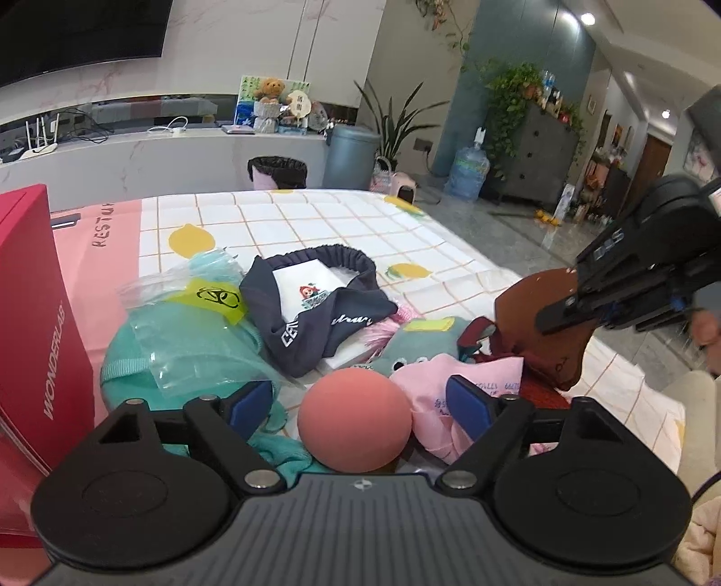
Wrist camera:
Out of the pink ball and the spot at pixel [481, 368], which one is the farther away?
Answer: spot at pixel [481, 368]
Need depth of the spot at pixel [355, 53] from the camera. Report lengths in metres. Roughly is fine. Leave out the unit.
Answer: 1.54
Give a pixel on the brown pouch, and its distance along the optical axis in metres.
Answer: [545, 334], 0.19 m
